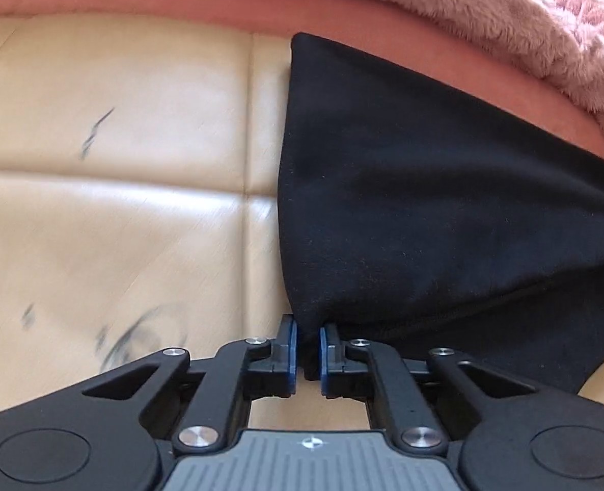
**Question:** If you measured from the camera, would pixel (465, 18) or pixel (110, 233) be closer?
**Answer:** Pixel (110, 233)

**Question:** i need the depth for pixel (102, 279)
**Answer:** ~156 mm

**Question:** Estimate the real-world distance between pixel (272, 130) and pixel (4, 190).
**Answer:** ~158 mm

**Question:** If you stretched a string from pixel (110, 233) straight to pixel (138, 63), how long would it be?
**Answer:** ~125 mm

